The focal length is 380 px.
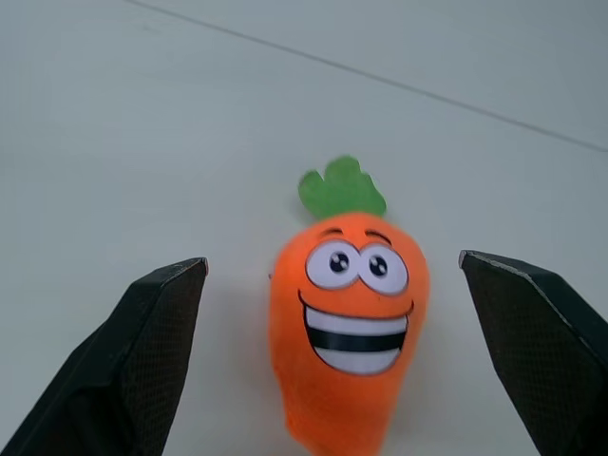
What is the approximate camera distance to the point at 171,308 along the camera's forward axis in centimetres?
7.6

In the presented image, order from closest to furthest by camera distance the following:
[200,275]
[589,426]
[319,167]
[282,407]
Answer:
[589,426] < [200,275] < [282,407] < [319,167]

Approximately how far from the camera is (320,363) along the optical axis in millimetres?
125

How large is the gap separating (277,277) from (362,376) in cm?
4.5

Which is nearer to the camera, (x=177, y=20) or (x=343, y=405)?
(x=343, y=405)

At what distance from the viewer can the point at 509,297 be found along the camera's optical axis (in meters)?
0.08

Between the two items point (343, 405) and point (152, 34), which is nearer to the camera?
point (343, 405)

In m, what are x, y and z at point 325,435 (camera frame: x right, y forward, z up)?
(0.009, 0.125, -0.070)

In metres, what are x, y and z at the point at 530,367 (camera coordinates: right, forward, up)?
(0.046, 0.074, -0.028)

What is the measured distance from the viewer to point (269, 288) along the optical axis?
0.16m

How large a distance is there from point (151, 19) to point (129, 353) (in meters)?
0.24

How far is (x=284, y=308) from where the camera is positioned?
0.13 metres

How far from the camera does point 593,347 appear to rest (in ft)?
0.20

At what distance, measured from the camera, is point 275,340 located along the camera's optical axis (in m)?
0.13

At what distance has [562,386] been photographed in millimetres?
65

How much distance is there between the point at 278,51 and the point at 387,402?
21.3 cm

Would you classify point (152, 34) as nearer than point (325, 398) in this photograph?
No

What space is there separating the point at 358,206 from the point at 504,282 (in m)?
0.10

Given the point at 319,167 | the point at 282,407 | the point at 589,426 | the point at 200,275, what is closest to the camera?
the point at 589,426

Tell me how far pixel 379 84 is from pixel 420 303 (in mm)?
165

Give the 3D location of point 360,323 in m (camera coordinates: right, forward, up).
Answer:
(0.021, 0.128, -0.033)

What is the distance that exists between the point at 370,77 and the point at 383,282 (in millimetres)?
168

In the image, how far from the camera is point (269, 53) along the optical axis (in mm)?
239
